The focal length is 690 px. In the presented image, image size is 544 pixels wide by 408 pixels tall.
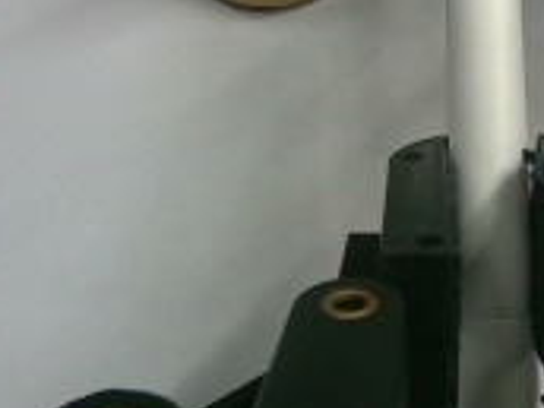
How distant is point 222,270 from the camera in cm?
18.2

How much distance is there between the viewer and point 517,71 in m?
0.088

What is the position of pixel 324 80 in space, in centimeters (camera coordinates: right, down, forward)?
(1.7, -4.0, 22.1)

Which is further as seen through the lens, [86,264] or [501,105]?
[86,264]

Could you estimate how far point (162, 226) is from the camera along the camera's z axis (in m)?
0.190

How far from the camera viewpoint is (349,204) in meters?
0.193

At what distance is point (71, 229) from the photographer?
0.190 meters

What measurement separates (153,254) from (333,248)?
4.6cm

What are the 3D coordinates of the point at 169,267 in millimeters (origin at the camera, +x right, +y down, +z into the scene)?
(-25, 16, 183)

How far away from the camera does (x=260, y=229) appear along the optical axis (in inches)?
7.42

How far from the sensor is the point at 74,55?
8.91 inches

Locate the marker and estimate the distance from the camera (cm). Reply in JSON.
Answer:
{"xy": [485, 80], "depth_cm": 8.8}

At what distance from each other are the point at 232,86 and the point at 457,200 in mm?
145

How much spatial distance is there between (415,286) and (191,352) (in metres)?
0.107

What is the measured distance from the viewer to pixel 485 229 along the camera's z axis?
0.282 ft

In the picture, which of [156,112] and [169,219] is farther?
[156,112]

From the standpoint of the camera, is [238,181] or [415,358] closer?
[415,358]

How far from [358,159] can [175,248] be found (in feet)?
0.188
